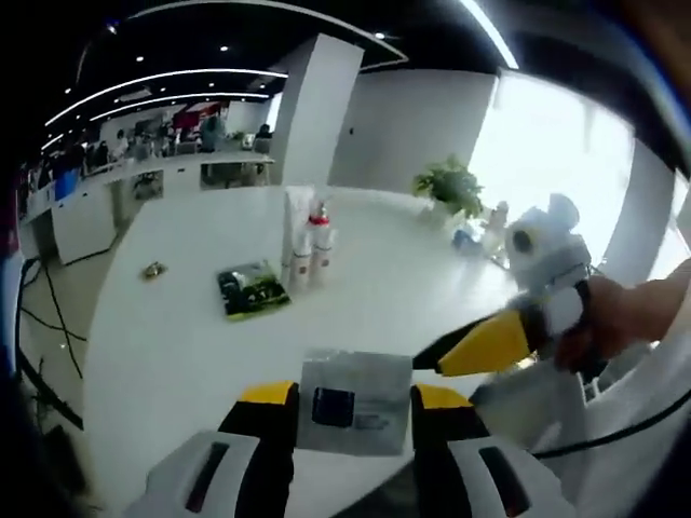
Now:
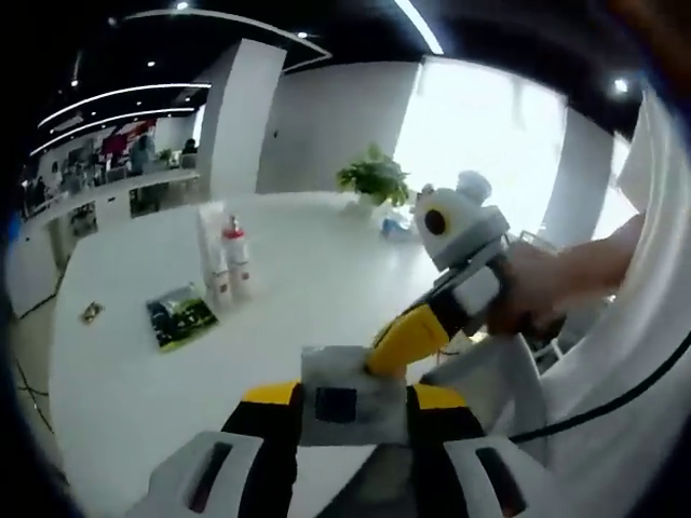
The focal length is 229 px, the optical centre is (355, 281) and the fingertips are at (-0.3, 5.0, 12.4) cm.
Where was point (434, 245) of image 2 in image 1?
[518, 263]
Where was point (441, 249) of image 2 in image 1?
[525, 268]
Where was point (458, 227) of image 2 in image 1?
[545, 249]
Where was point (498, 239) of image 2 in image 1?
[580, 266]
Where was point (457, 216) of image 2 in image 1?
[545, 238]
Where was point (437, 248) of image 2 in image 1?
[521, 267]
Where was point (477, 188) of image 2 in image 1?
[567, 214]
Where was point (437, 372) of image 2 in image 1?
[494, 386]
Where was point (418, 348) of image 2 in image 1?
[499, 357]
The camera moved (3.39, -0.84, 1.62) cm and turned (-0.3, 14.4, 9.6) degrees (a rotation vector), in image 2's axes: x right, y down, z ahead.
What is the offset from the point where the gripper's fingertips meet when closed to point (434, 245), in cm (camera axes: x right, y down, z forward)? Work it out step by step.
Match in image 1: (518, 263)
Lens distortion: too large to triangulate
Estimated depth ~ 19.7 cm
Right of the camera ~ 7.1 cm
Down from the camera ~ -3.3 cm
Offset = (right, down, depth) - fingertips = (7.1, -3.3, 19.7) - (-0.3, 5.0, 12.4) = (7.4, -8.3, 7.3) cm
Between the fingers? no
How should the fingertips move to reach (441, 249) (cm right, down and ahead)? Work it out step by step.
Match in image 1: (525, 268)
Lens distortion: too large to triangulate
Estimated depth ~ 19.1 cm
Right of the camera ~ 7.5 cm
Down from the camera ~ -2.8 cm
Offset = (right, down, depth) - fingertips = (7.5, -2.8, 19.1) - (-0.3, 5.0, 12.4) = (7.8, -7.8, 6.7) cm
Between the fingers? no
